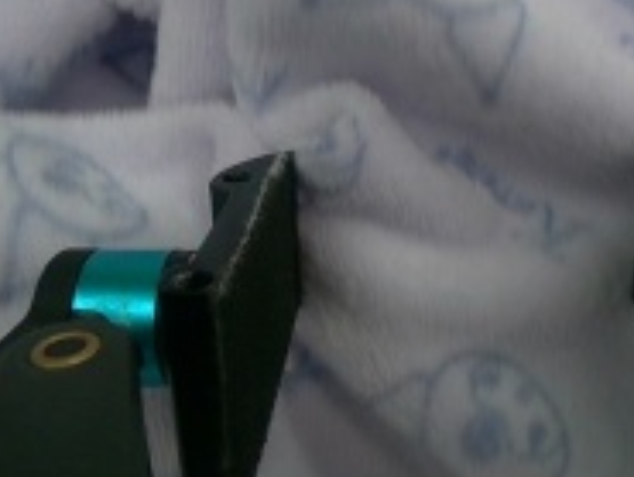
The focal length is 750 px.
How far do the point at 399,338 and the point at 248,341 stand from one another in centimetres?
4.1

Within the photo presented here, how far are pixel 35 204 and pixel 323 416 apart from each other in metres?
0.059

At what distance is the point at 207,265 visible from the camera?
0.080 metres

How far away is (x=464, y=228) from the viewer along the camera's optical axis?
0.398 ft

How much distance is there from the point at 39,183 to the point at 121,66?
0.050 meters

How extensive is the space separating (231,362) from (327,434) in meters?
0.051

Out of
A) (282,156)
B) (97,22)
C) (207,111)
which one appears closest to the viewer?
(282,156)

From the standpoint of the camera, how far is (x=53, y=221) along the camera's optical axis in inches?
5.02

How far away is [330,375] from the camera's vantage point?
0.123 meters

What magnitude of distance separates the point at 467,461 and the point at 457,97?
2.21 inches

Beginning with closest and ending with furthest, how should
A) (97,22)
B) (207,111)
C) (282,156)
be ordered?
1. (282,156)
2. (207,111)
3. (97,22)

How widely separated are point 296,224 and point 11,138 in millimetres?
55

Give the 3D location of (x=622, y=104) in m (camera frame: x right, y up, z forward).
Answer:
(0.045, 0.020, 0.105)

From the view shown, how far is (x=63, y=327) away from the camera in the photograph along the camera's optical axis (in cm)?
7.7

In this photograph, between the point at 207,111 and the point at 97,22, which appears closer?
the point at 207,111

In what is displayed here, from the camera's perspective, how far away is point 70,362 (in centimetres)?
7.2

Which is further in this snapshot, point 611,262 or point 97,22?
point 97,22

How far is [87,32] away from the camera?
16.1 centimetres

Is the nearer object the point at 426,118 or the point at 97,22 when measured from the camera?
the point at 426,118

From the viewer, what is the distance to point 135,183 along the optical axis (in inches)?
5.36

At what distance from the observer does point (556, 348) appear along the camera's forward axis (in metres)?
0.117

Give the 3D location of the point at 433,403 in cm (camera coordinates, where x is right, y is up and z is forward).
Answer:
(1.9, -2.6, 11.8)

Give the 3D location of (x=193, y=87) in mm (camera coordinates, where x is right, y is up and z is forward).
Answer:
(-23, 29, 143)
